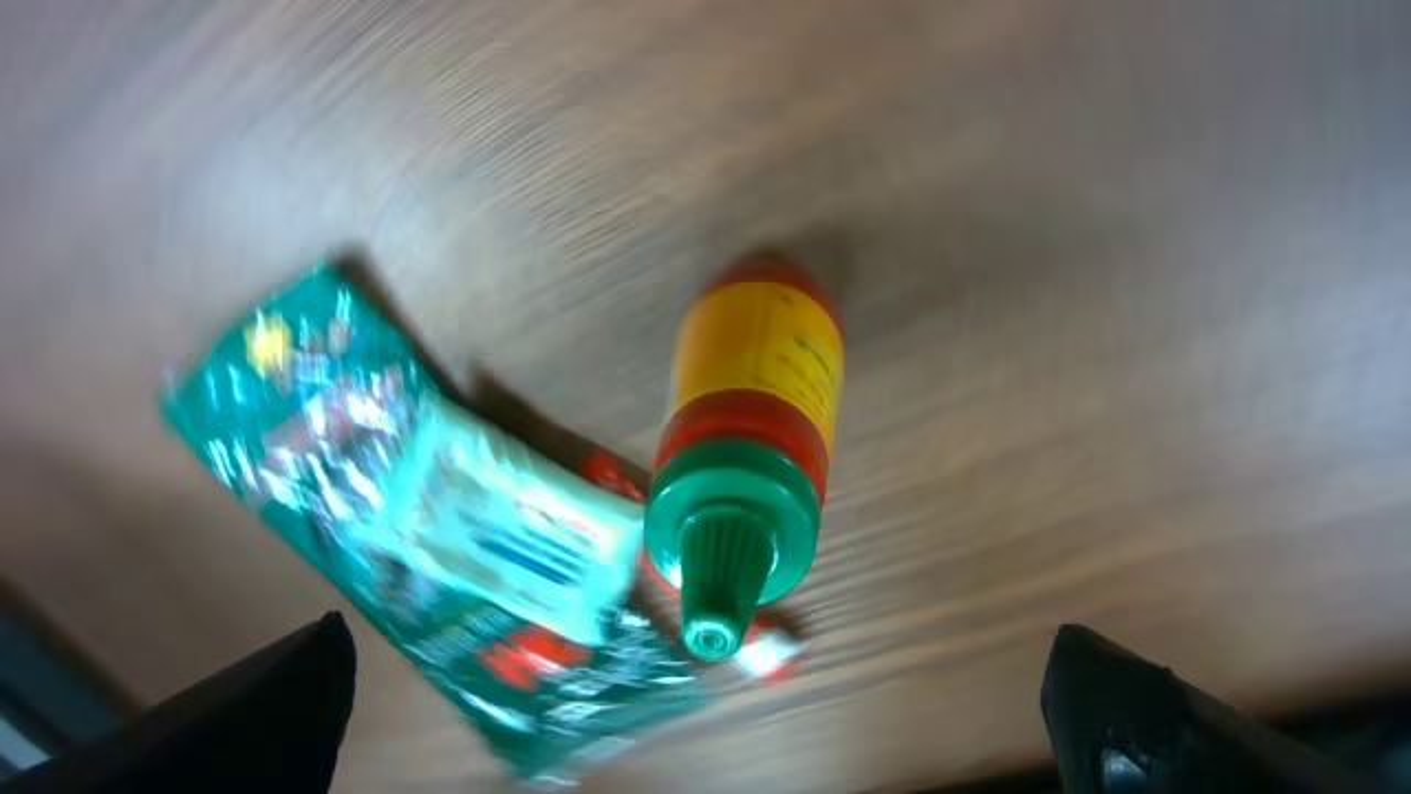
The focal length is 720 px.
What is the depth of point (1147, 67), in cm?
24.4
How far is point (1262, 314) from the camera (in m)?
0.272
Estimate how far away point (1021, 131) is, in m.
0.258
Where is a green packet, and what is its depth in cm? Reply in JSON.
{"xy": [419, 506], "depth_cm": 31.5}
